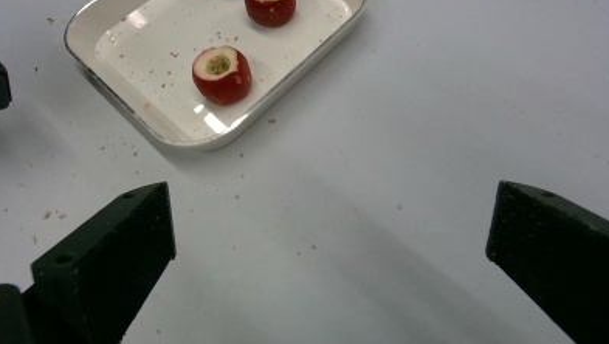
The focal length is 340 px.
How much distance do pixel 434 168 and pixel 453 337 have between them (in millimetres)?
72

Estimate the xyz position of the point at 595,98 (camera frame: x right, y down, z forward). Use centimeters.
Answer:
(14.4, -3.6, 16.7)

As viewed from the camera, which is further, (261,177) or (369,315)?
(261,177)

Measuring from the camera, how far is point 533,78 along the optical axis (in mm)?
176

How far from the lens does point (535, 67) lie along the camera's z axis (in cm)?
17.9

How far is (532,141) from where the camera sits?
0.529ft

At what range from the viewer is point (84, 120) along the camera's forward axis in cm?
19.8

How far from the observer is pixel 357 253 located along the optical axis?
14.8 cm

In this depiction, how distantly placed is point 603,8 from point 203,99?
23.0 centimetres

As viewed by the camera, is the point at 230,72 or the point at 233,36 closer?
the point at 230,72

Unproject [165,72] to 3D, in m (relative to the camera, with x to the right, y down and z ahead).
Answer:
(-0.085, -0.061, 0.203)

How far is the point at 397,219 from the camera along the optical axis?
0.15 m

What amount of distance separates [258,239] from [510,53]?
0.549 ft

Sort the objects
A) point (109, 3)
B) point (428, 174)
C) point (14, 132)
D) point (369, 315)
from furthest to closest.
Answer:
point (109, 3) → point (14, 132) → point (428, 174) → point (369, 315)

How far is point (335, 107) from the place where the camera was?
18.2 centimetres

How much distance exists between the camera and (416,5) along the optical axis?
0.681 feet

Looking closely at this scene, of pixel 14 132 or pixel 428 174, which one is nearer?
pixel 428 174

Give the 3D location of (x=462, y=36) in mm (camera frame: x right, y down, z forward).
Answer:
(91, -78, 193)

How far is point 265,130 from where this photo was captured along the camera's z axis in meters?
0.18

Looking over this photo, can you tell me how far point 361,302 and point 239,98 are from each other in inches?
4.67

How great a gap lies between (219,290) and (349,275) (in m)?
0.06

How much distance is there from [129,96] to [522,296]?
0.22m

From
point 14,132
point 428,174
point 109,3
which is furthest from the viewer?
point 109,3
